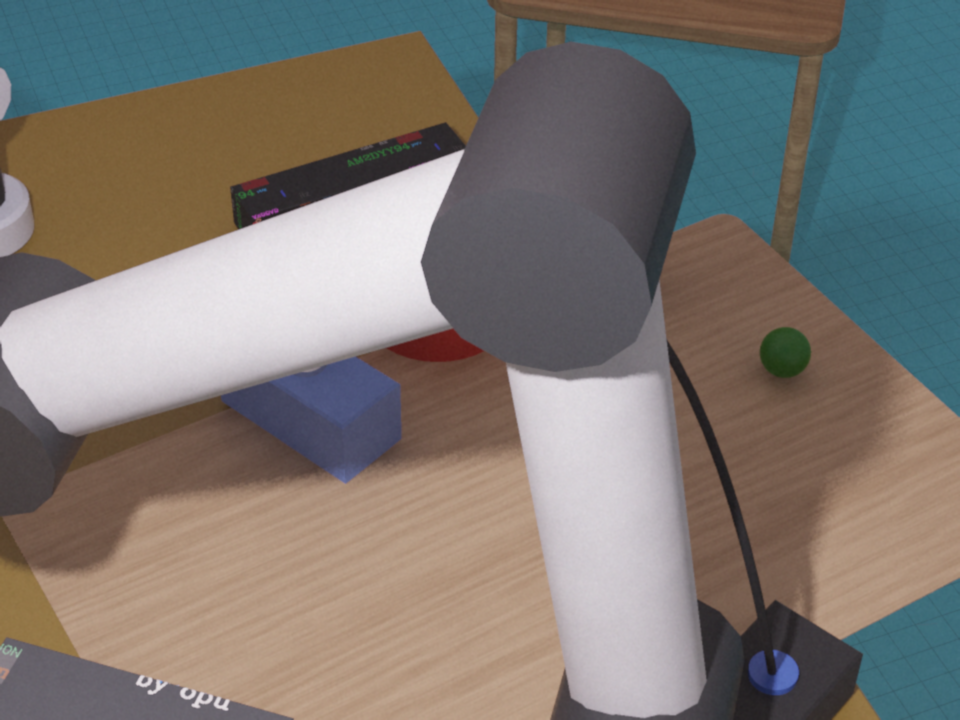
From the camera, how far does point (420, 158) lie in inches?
58.33

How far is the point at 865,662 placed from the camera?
2.12 m

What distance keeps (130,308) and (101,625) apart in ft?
1.28

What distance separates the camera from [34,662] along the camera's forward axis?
0.90 metres

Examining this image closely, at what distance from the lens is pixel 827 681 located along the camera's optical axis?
1.10m

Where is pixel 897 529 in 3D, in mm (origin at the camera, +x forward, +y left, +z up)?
(1252, -282, -115)

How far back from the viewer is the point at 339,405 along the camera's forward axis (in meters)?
1.25

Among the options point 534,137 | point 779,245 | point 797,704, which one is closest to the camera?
point 534,137

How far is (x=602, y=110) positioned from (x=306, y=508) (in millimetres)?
589

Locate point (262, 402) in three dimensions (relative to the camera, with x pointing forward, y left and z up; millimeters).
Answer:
(1291, 152, -30)

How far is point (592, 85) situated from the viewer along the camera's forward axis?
29.20 inches

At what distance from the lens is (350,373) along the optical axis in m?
1.27

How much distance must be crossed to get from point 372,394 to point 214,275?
438mm

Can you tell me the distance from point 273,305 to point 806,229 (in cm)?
196.3

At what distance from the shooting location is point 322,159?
147.9 cm

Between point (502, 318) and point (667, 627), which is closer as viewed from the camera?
point (502, 318)

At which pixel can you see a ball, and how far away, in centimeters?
(785, 352), 133.1 centimeters

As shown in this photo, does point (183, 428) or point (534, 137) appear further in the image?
point (183, 428)
